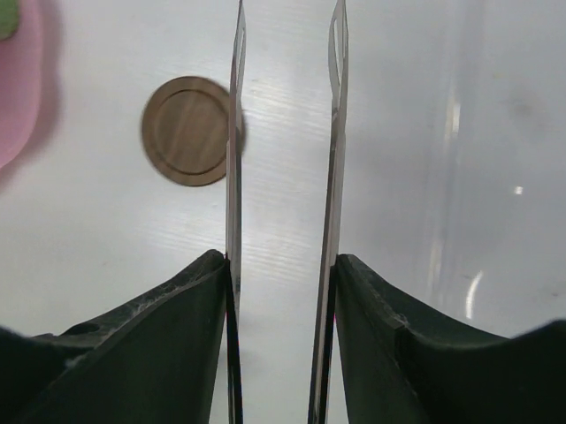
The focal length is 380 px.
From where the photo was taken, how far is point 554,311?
1.005 ft

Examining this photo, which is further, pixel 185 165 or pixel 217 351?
pixel 185 165

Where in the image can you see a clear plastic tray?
(489, 176)

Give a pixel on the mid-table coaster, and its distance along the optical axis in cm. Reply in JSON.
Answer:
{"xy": [184, 130], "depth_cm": 31.5}

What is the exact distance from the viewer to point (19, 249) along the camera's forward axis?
0.364 m

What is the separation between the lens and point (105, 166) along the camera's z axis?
0.336 m

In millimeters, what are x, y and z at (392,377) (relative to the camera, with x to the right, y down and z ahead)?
(20, 30, 70)

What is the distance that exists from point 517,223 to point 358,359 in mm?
261

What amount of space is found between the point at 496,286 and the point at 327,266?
0.139 m

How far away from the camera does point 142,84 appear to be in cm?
31.7

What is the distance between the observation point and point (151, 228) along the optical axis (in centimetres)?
34.1

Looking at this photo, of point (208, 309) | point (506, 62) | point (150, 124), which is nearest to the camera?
point (208, 309)

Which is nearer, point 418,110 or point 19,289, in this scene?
point 418,110

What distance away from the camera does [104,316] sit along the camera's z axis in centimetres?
8.1

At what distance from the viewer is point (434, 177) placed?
0.985ft

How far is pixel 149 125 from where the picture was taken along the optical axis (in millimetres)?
319

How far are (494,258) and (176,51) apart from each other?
30.8 centimetres

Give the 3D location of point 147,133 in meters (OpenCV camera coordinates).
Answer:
(-0.114, -0.066, 0.321)

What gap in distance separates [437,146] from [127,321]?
276 millimetres
